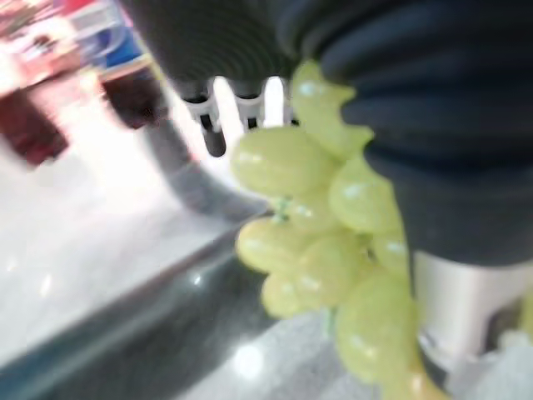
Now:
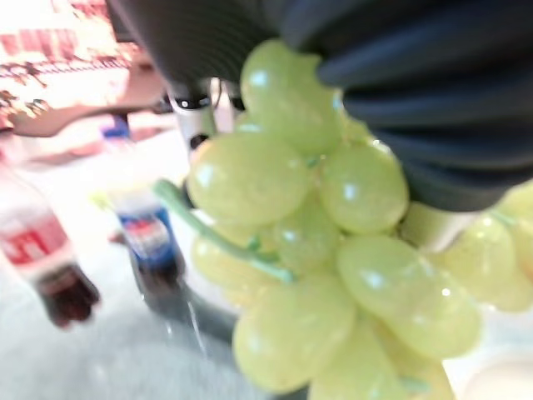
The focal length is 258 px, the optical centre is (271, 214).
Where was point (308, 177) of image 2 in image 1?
moved
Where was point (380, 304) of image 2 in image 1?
moved
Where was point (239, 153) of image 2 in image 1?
moved
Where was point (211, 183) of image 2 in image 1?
moved
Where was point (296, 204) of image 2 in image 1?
moved
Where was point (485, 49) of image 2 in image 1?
on the gripper
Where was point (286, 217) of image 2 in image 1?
moved
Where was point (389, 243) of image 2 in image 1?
moved
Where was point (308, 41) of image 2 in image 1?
on the gripper
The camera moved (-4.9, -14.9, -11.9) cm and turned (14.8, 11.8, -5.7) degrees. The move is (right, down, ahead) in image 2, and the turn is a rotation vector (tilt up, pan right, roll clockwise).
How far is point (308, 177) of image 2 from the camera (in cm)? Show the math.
Match in image 1: it moved, so can't triangulate
Depth by eye ~ 8.3 cm
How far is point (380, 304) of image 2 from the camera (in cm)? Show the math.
Match in image 1: it moved, so can't triangulate
Depth by eye ~ 8.1 cm
